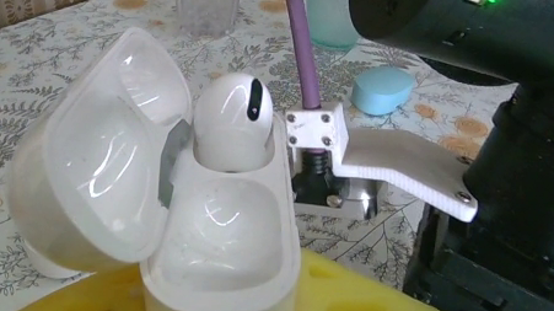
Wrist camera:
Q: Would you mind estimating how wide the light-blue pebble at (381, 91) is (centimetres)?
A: 5.0 centimetres
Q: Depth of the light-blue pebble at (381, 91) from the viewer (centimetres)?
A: 40.4 centimetres
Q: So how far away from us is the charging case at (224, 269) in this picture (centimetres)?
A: 6.3 centimetres
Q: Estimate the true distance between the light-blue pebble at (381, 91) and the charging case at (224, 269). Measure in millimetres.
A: 370 millimetres
